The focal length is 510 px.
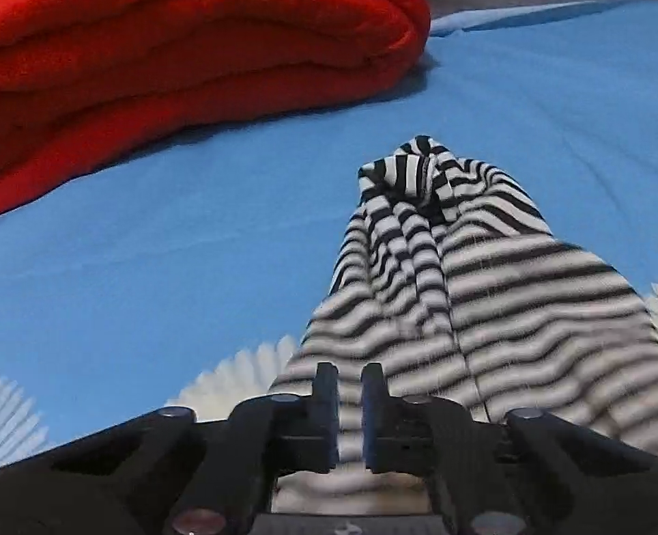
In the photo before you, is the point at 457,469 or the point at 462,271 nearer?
the point at 457,469

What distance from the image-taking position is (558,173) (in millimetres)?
375

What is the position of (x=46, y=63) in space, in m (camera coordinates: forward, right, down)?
(0.401, -0.274, -0.191)

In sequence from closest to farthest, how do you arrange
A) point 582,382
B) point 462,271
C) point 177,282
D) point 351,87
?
point 582,382, point 462,271, point 177,282, point 351,87

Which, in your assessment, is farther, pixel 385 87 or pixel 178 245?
pixel 385 87

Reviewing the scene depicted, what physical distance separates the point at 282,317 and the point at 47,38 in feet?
1.13

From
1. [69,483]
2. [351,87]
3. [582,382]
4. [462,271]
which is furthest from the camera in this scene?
[351,87]

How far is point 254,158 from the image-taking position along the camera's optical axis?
476mm

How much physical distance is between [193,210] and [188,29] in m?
0.17

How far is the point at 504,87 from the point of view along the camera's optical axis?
0.48 meters

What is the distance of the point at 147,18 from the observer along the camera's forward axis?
1.287 feet

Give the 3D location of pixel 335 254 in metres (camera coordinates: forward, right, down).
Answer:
(0.364, 0.005, -0.009)

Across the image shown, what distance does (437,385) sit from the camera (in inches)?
9.75

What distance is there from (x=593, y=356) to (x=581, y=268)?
0.06 m

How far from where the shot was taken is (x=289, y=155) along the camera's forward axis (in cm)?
46.8

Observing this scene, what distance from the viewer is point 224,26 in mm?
419

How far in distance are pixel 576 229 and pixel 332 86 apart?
286mm

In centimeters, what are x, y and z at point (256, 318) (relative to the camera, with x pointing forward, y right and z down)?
(33.7, -4.9, 3.4)

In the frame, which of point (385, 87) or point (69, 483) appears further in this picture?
point (385, 87)

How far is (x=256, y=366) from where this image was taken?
1.013 feet

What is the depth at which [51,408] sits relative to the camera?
31.0 centimetres

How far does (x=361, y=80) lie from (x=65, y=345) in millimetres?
375

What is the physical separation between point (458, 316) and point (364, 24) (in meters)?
0.31
